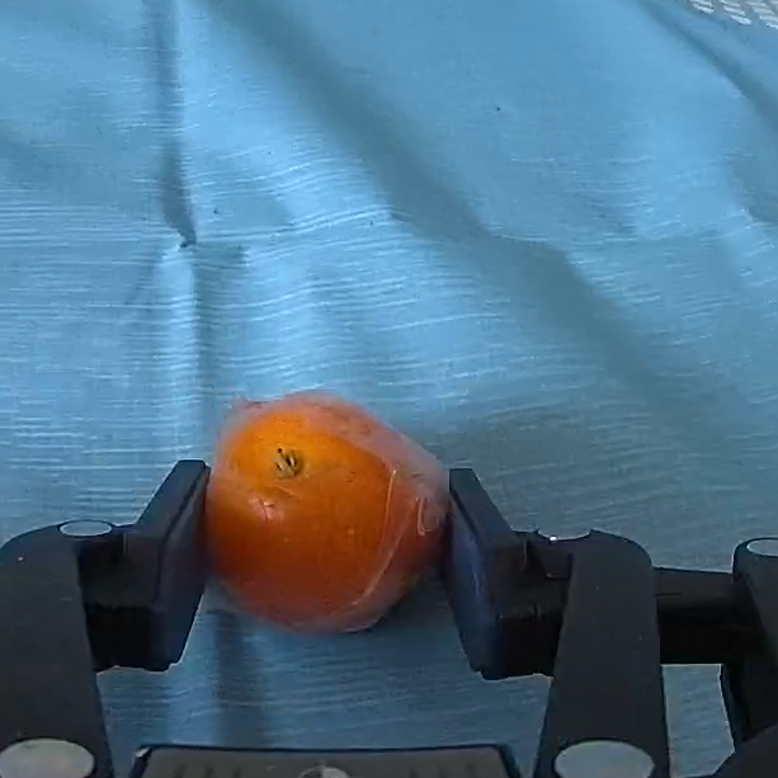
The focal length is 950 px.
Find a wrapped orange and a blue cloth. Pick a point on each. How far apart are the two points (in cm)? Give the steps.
Wrapped orange: at (321, 514), depth ≈ 11.7 cm
Blue cloth: at (716, 243), depth ≈ 22.5 cm
Offset across the image ≈ 10.5 cm
Depth offset = 22.5 - 11.7 = 10.8 cm
Total distance = √(offset across the image² + depth offset²) = √(10.5² + 10.8²) = 15.1 cm
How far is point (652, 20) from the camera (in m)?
0.30
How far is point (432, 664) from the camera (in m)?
0.14
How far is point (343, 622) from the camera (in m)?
0.12
